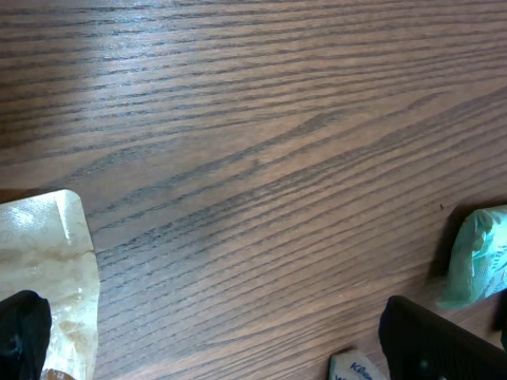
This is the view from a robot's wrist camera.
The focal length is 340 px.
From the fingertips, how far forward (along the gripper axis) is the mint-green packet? 11.9 cm
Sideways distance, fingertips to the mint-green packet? Right: 19.5 cm
